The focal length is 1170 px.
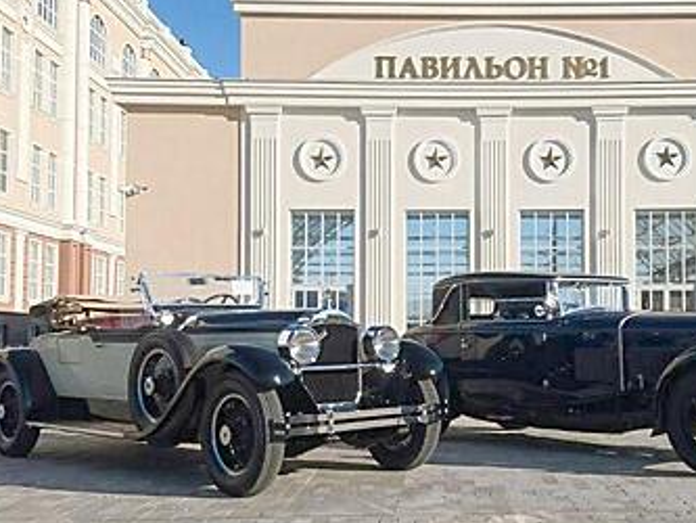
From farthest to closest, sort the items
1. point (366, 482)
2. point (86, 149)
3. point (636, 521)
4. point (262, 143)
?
1. point (86, 149)
2. point (262, 143)
3. point (366, 482)
4. point (636, 521)

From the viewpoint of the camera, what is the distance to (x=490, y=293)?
11.2 metres

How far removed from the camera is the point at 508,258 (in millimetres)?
27846

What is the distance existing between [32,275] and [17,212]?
2.81 metres

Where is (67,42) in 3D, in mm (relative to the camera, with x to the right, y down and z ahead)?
(-10857, -8472, 45403)

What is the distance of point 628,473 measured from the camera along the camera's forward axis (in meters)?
9.41

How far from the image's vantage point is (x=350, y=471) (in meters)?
9.56

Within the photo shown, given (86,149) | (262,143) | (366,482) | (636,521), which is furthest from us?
(86,149)

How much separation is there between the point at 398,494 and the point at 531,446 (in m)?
3.40

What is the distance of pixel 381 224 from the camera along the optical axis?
2784 cm

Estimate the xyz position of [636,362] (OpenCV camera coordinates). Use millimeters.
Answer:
(2414, 847, 9807)

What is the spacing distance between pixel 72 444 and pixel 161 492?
332 cm

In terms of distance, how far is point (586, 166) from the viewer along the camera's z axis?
2816 cm

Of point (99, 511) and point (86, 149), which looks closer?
point (99, 511)

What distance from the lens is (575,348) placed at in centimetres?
1020

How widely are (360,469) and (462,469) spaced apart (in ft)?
2.76

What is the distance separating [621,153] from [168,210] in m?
10.9

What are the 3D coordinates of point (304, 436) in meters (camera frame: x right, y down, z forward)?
(-0.30, 1.19, 8.05)

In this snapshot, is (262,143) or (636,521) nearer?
(636,521)

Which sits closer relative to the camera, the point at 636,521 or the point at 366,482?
the point at 636,521

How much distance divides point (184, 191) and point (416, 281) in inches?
234

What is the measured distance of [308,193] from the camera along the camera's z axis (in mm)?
27997

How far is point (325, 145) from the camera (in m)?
28.0
